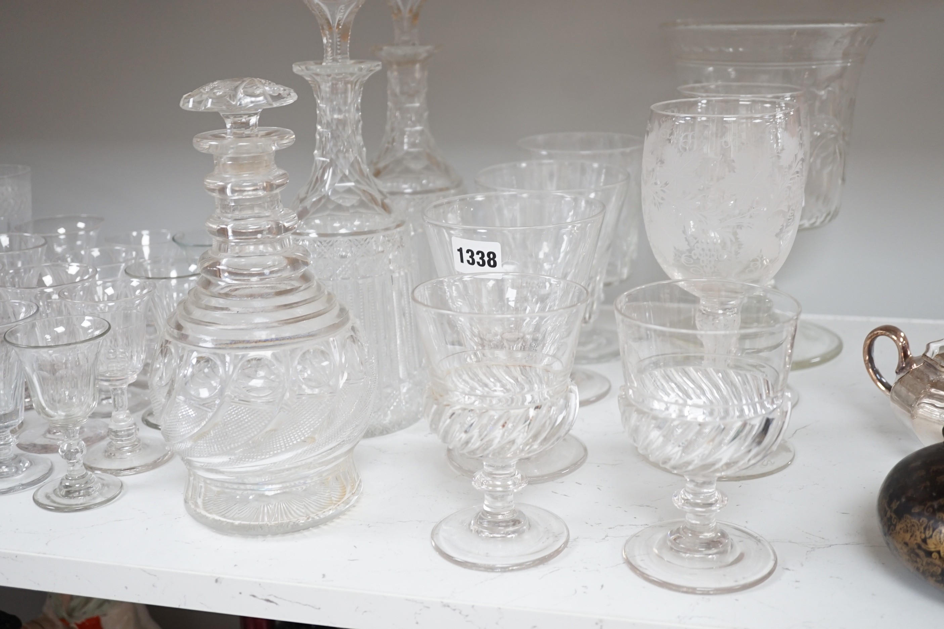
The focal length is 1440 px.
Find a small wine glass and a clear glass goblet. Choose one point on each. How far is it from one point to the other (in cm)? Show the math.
Small wine glass: at (702, 418), depth: about 68.2 cm
Clear glass goblet: at (724, 192), depth: about 79.0 cm
Offset across the image: about 12.0 cm
Depth offset = 79.0 - 68.2 = 10.8 cm
Distance = sqrt(offset across the image^2 + depth offset^2) = sqrt(12.0^2 + 10.8^2) = 16.1 cm
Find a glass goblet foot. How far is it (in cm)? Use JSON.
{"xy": [701, 569], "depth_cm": 69.7}
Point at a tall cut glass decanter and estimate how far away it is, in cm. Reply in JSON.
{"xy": [260, 346], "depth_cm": 73.2}
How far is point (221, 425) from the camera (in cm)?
73.9
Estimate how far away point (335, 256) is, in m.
0.828
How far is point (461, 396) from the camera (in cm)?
71.5
